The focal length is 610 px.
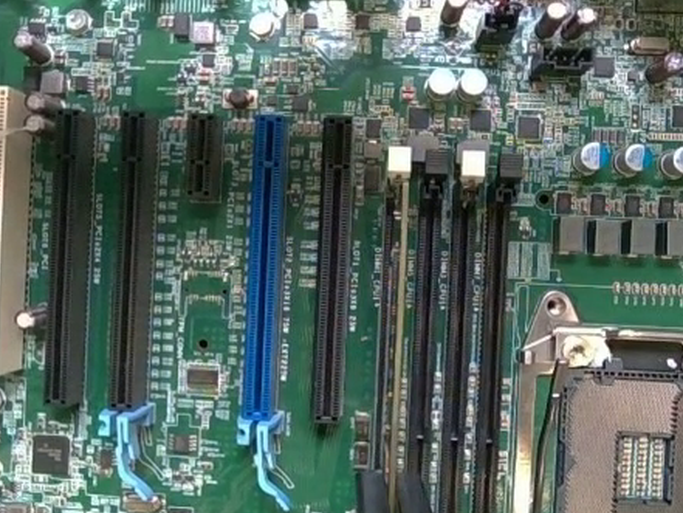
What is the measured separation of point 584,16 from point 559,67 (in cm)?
1.6

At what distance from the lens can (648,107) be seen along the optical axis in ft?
0.606

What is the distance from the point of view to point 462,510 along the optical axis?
0.603ft

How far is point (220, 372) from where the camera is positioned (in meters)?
0.190

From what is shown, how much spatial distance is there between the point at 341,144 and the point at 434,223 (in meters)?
0.037

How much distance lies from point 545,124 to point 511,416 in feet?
0.294

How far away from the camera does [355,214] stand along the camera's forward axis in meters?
0.188

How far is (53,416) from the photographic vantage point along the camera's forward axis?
192 mm

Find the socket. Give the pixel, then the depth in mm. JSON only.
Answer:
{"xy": [640, 465], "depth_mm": 182}

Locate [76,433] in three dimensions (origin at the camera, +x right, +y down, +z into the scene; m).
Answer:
(-0.084, 0.056, 0.192)

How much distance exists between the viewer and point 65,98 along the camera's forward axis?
0.193 m

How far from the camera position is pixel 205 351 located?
190 millimetres

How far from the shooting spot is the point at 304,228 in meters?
0.189

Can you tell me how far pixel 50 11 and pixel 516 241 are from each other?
16.4cm

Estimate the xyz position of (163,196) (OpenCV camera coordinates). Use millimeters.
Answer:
(-56, -19, 191)
